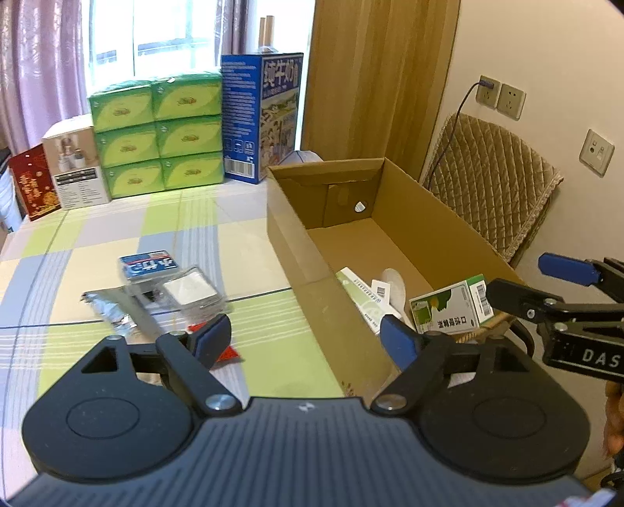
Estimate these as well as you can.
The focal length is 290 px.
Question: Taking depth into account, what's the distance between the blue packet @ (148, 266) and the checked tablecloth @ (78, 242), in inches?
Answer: 9.1 in.

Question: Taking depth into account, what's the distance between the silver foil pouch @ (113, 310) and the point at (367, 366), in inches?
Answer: 11.0 in.

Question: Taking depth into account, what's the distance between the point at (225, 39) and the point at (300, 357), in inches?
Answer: 54.6 in.

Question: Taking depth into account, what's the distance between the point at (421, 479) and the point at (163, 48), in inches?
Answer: 71.3 in.

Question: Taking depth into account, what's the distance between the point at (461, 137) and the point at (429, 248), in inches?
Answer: 21.3 in.

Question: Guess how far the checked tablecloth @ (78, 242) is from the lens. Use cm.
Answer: 42.4 cm.

